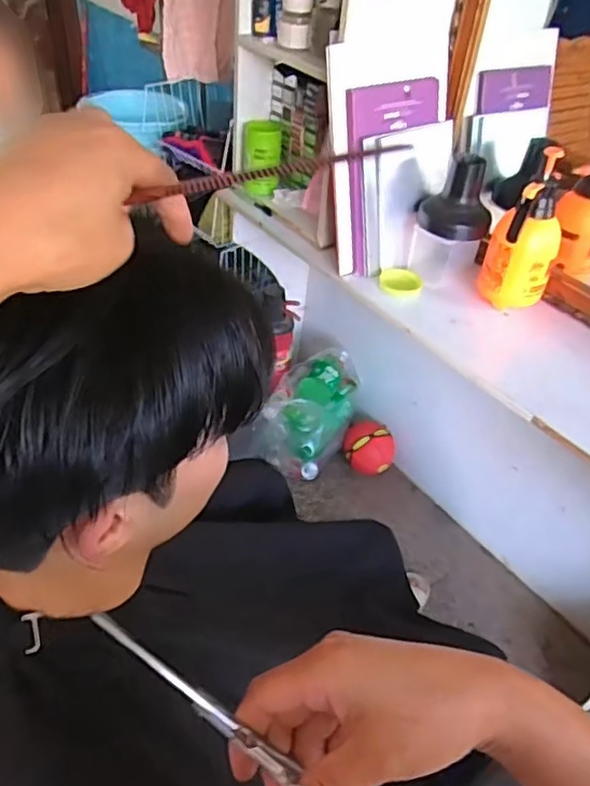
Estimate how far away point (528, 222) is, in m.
1.156
